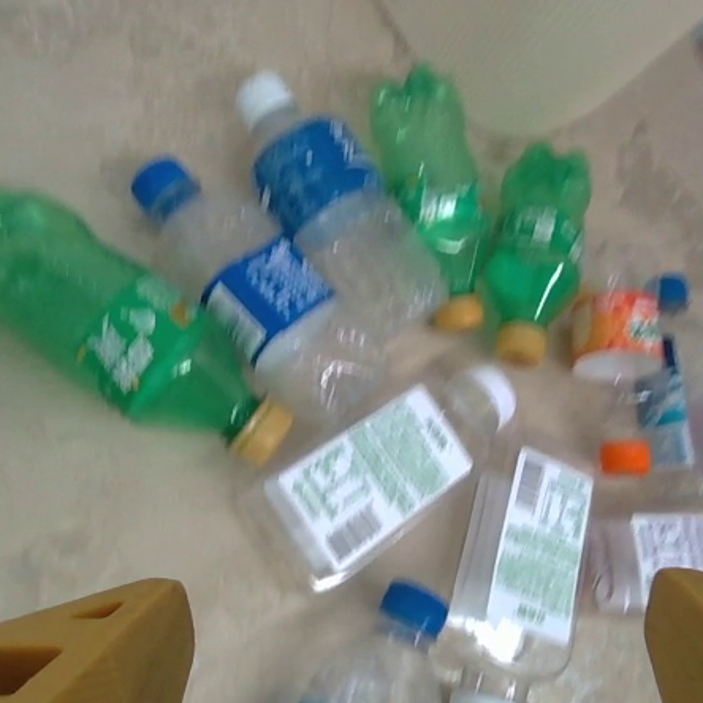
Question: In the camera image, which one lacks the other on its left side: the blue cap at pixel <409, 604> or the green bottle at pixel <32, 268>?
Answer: the green bottle

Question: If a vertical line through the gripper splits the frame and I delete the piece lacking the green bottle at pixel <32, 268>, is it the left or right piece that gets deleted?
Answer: right

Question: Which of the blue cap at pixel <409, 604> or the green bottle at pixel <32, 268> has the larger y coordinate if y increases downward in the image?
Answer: the blue cap

